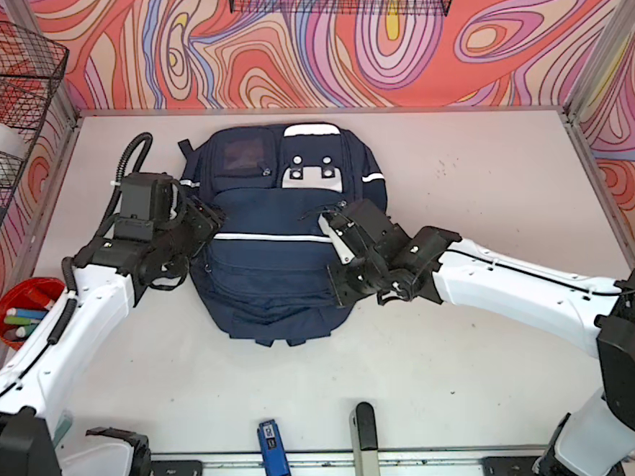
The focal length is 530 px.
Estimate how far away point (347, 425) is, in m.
0.804
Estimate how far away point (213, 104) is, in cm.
126.9
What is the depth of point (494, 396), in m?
0.836
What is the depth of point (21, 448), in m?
0.395
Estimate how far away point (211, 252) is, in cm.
85.4
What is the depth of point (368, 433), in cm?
75.0
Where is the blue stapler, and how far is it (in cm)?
(275, 462), 74.0 cm
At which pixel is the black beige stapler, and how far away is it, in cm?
(363, 416), 76.2 cm
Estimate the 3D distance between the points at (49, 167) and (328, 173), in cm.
64.1
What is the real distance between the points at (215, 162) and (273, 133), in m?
0.137
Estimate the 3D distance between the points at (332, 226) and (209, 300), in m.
0.302
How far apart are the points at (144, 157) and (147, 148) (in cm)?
1.8
